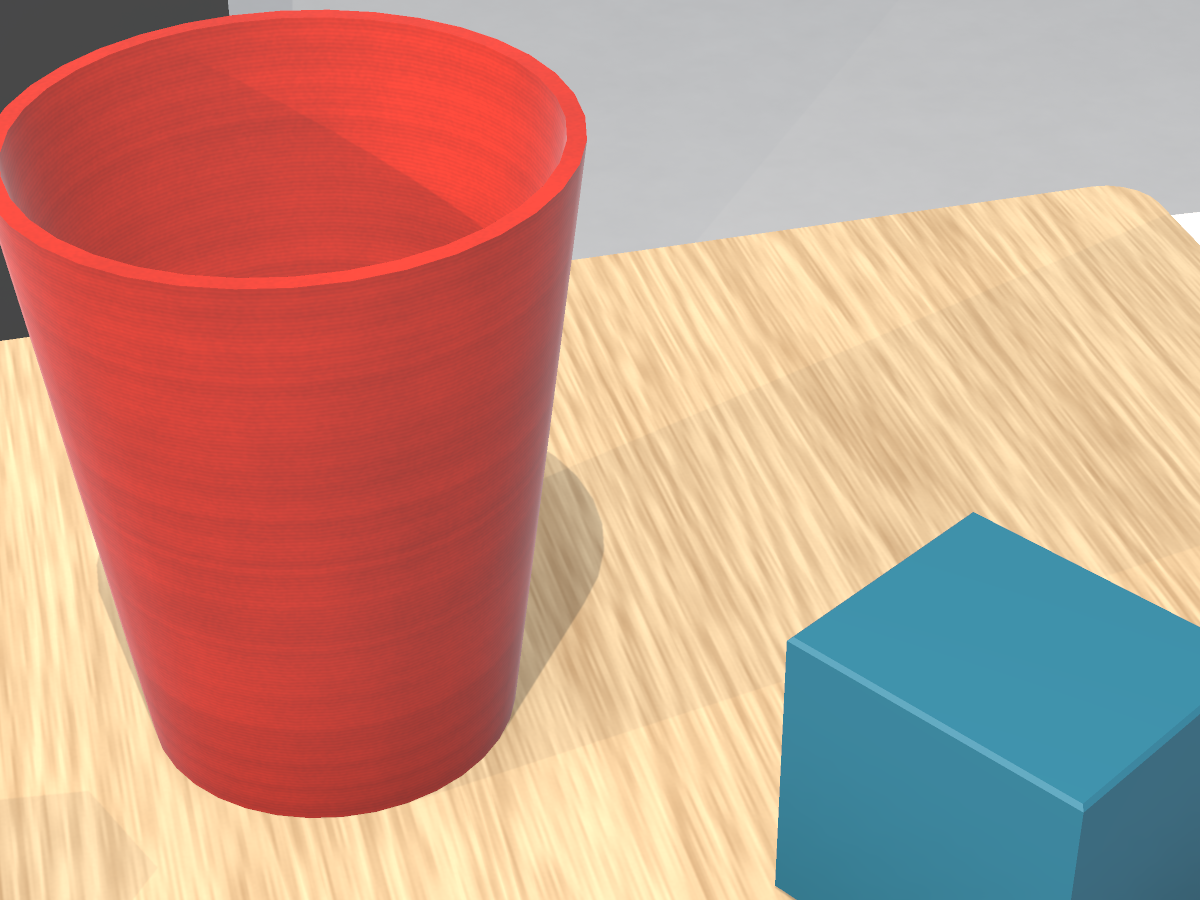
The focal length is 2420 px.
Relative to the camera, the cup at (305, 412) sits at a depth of 34.1cm.
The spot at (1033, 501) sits 47.1cm from the camera.
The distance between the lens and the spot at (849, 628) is 35.8cm.
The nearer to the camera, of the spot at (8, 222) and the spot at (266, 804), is the spot at (8, 222).
